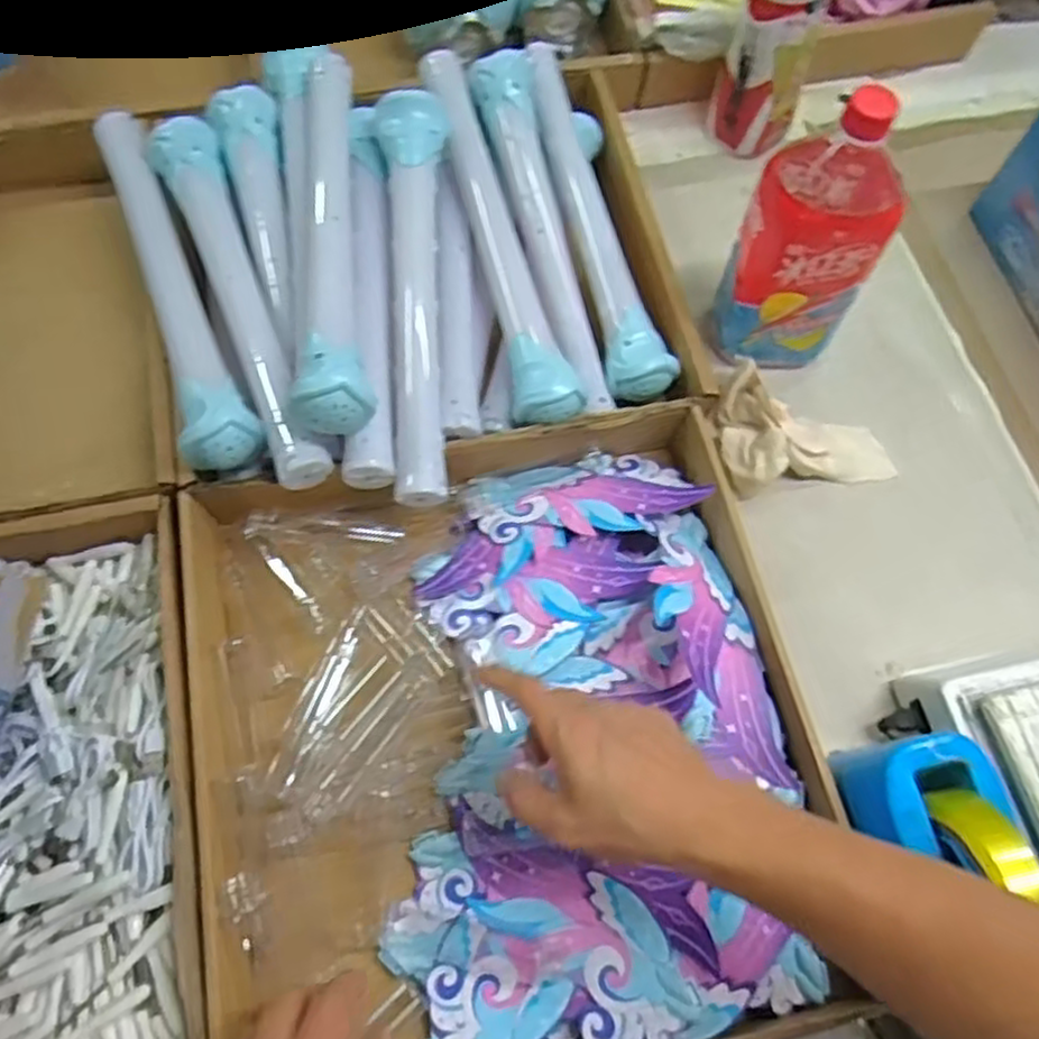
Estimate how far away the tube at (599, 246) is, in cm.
64.4
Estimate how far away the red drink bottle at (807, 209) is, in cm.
58.0
